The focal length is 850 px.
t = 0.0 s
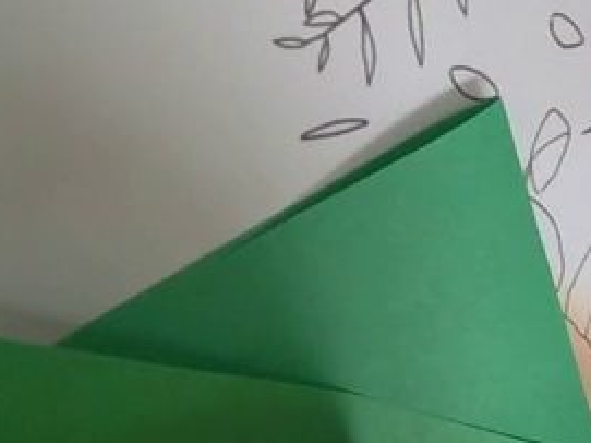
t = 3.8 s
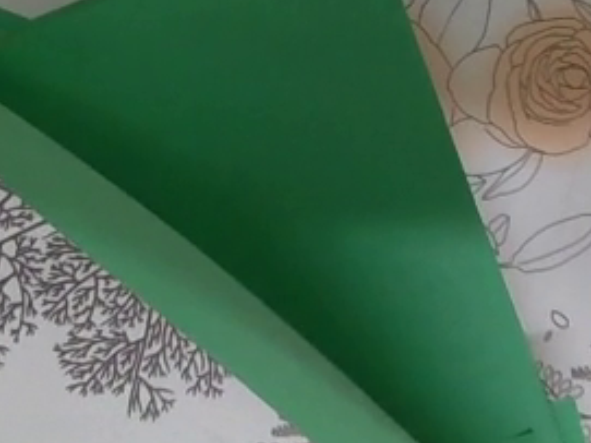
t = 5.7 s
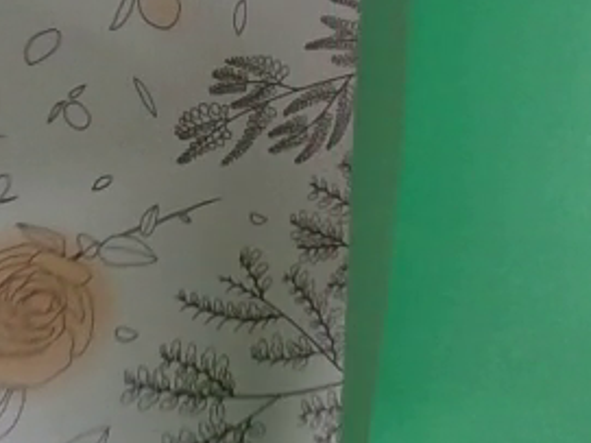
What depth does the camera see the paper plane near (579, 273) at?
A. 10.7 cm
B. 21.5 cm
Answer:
A
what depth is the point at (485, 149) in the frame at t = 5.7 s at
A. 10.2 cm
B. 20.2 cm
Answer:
A
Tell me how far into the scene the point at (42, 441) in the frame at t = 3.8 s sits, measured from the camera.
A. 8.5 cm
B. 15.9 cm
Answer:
B
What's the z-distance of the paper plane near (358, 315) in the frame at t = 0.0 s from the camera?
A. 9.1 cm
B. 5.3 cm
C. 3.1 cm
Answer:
A
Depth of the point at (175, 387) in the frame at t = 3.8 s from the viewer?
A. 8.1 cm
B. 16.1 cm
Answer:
B
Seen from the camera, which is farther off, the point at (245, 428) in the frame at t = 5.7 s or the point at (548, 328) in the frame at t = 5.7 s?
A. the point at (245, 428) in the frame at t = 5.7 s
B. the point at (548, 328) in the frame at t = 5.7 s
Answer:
A
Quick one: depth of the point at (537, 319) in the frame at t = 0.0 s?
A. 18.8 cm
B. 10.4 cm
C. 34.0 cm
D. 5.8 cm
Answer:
B
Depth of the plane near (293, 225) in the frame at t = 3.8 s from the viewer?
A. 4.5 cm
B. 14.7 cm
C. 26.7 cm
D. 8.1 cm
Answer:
B
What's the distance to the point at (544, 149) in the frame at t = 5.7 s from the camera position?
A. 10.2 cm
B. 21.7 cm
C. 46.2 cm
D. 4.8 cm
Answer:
A
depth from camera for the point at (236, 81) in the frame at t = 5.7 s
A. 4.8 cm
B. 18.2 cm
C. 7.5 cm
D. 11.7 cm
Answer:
B
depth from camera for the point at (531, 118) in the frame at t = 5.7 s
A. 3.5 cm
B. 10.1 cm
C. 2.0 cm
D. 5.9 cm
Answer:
B
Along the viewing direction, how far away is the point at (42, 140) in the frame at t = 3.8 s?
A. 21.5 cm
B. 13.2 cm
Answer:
B
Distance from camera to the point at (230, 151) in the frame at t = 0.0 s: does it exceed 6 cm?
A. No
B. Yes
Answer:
B
